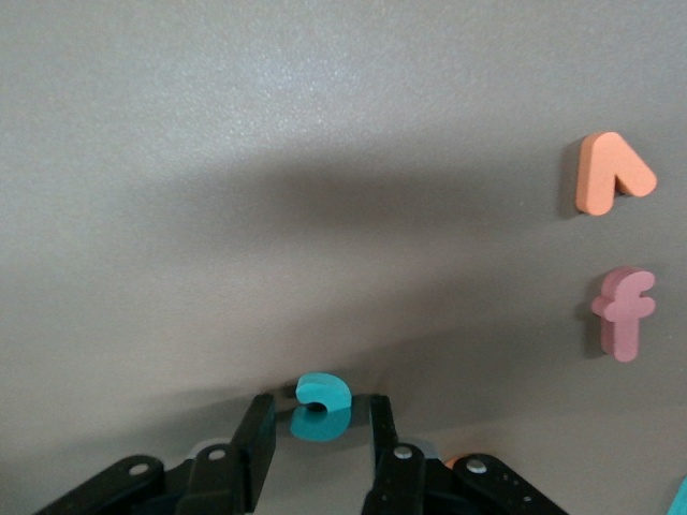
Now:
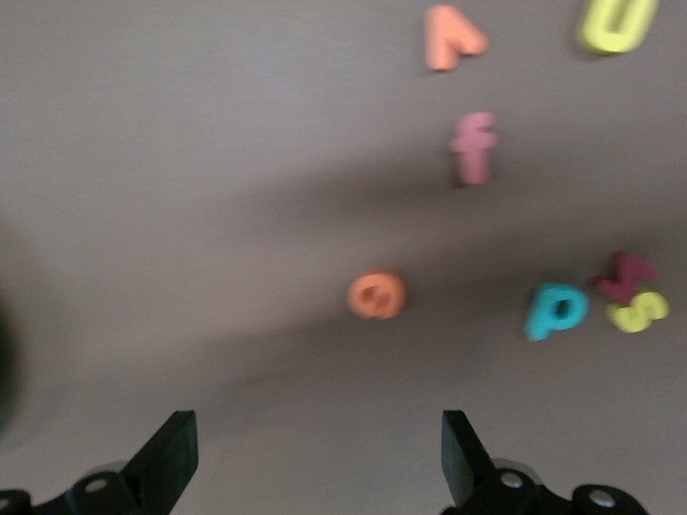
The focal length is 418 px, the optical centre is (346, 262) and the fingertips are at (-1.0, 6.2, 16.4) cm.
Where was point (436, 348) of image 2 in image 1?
out of view
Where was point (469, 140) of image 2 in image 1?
[624, 306]
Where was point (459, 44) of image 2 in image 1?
[622, 183]
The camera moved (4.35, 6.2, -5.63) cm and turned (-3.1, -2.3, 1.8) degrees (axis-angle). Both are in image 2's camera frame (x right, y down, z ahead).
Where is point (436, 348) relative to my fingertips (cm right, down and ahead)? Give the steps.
Same point in image 1: out of view, so can't triangulate
Depth ≈ 23.4 cm
Right of the camera = (x - centre x) · depth / focal length = (436 - 346) · 23.4 / 418 = 5.0 cm
Down from the camera = (y - centre y) · depth / focal length = (348 - 262) · 23.4 / 418 = 4.8 cm
Offset = (right, down, depth) - fingertips = (5.0, 4.8, 23.4) - (-1.0, 6.2, 16.4) = (6.0, -1.4, 7.0) cm
Between the fingers? no
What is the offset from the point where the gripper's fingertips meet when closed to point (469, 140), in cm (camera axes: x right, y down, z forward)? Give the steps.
Same point in image 1: (624, 306)
Lens distortion: small
Corrected for the turn = (624, 306) rotated by (3.1, 2.3, -1.8) degrees = (649, 275)
Shift in x = 649 - 469 = 180 px
Pixels from centre = 649 - 346 = 303 px
Depth = (focal length · move right - pixels from centre · move ahead) / shift = (418 · 4.35 - 303 · (-5.63)) / 180 = (1818.3 - (-1705.89)) / 180 = 3524.19 / 180 = 19.6 cm
Right of the camera = (x - centre x) · depth / focal length = (469 - 346) · 19.6 / 418 = 5.8 cm
Down from the camera = (y - centre y) · depth / focal length = (140 - 262) · 19.6 / 418 = -5.7 cm
Offset = (right, down, depth) - fingertips = (5.8, -5.7, 19.6) - (-1.0, 6.2, 16.4) = (6.8, -11.9, 3.2) cm
Between the fingers? no
